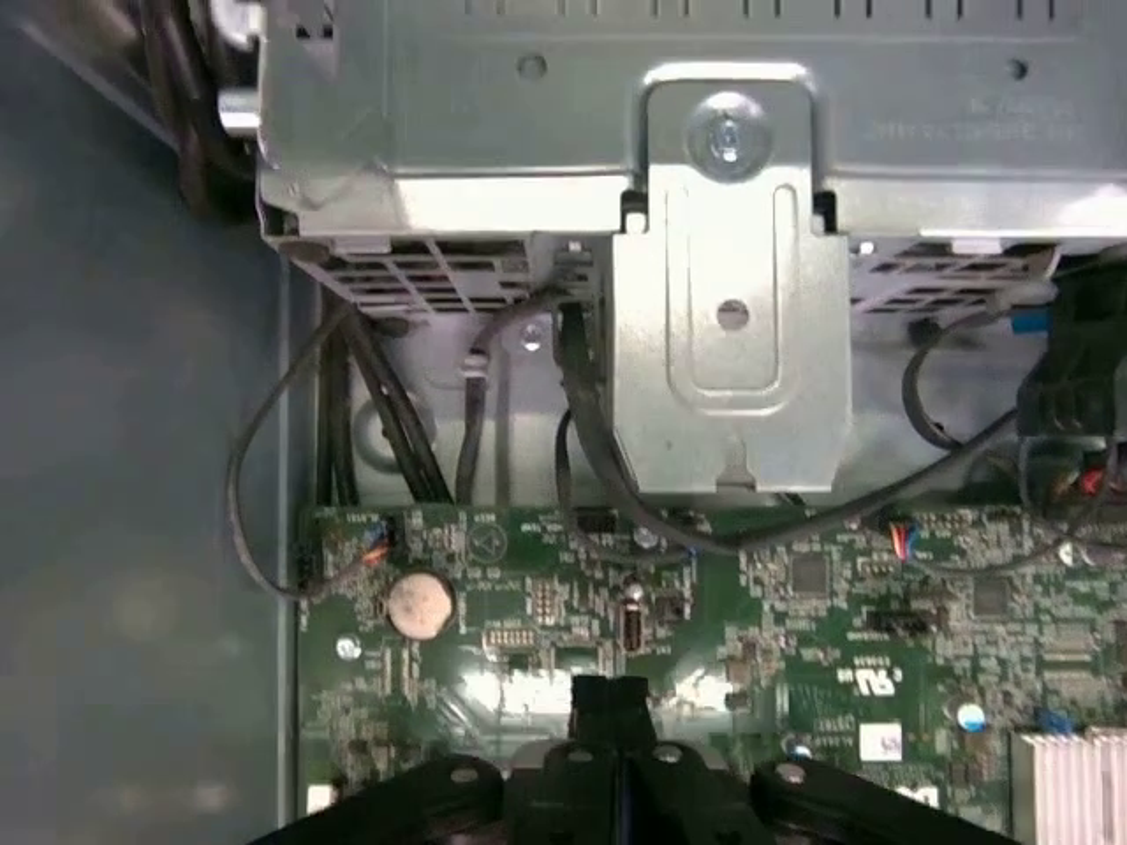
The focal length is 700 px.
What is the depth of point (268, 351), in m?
0.20
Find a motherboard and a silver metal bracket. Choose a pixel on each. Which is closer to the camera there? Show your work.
Motherboard: pixel (819, 646), depth: about 22.0 cm
Silver metal bracket: pixel (729, 289), depth: about 14.1 cm
Compare the depths: 14.1 < 22.0
Closer to the camera: silver metal bracket
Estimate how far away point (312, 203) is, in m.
0.14
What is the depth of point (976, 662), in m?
0.22
